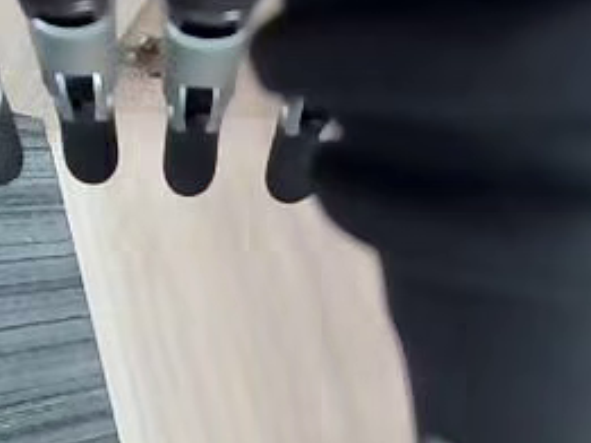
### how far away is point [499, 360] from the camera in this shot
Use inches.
Approximately 2.0 inches

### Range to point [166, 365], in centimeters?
Approximately 59.5 centimeters

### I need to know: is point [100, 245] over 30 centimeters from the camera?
Yes

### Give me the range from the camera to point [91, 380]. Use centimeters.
Approximately 60.0 centimeters

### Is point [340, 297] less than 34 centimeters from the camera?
No

